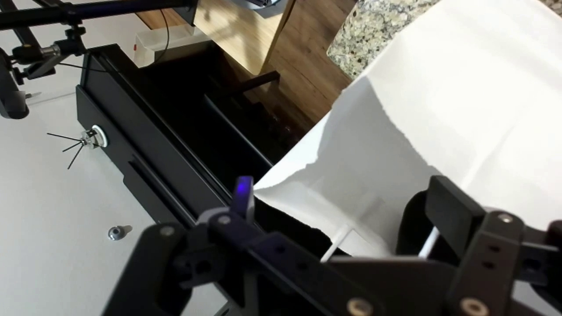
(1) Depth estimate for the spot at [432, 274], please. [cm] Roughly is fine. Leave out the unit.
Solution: 9
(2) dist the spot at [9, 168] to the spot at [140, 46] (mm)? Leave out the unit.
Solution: 999
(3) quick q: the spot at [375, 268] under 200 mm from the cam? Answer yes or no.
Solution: Yes.
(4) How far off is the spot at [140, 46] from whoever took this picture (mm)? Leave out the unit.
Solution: 2035
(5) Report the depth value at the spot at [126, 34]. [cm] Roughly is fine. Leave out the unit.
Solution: 222
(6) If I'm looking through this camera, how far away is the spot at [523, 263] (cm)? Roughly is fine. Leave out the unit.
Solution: 11
